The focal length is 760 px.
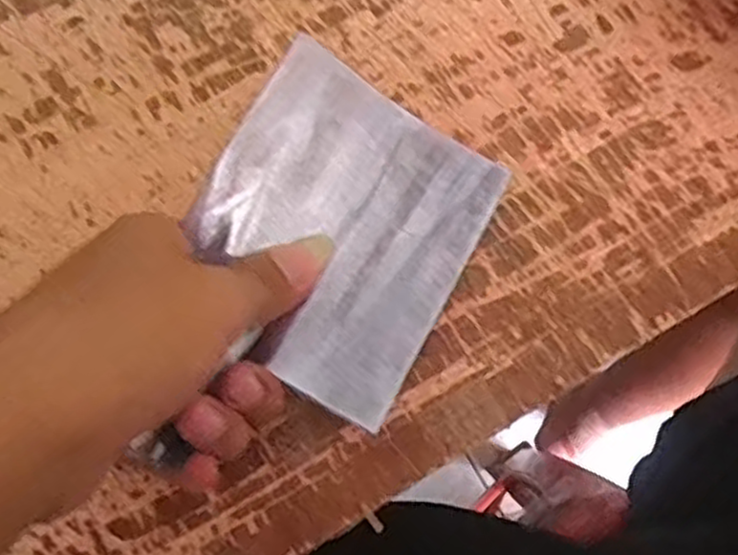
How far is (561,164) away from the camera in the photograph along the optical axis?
325mm

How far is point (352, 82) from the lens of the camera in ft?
1.03

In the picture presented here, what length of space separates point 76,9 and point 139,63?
0.04 metres

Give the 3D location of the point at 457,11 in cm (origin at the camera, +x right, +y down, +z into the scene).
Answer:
(4.0, -12.1, 34.8)

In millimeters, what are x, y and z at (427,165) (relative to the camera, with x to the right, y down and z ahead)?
(25, -47, 320)

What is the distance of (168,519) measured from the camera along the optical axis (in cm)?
28.8

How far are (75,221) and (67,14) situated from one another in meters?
0.10

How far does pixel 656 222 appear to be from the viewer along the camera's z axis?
1.038 ft

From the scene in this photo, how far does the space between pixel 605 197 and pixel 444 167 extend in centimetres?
6.9

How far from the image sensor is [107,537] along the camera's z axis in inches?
11.32

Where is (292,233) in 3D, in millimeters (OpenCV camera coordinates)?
(-30, -17, 296)

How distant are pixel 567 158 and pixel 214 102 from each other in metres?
0.16

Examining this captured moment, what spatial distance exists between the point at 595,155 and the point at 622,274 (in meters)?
0.05

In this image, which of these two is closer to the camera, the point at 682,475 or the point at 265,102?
the point at 265,102

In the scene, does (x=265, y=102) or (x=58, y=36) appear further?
(x=58, y=36)

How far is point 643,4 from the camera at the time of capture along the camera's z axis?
345mm

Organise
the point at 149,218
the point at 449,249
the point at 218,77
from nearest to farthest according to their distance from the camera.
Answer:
the point at 149,218 < the point at 449,249 < the point at 218,77

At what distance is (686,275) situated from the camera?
309 mm

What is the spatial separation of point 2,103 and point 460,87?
204 mm

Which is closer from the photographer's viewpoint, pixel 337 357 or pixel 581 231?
pixel 337 357

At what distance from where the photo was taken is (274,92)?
299 mm

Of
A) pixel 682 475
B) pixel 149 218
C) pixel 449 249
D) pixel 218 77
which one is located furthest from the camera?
pixel 682 475

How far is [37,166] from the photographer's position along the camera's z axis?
13.10 inches
